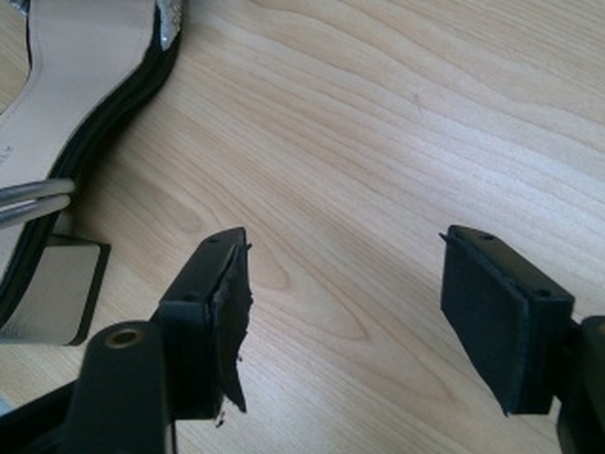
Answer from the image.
### How far is point [193, 112] from where the picture was taken?
205 mm

### Camera distance of point [74, 301]?
181 mm

### does point [0, 320] sit further than 300 mm away from the lens
nope

### In this picture, how far from the camera is point [403, 394]?
161 mm

### Give me the range from the camera to point [524, 137].
173 mm

### How far back from the lens is point [585, 137]?
168 mm

### What's the length of the vector from point [307, 403] to point [193, 112]?
146 mm

### Point [307, 403] is how far from the camera?
166 mm

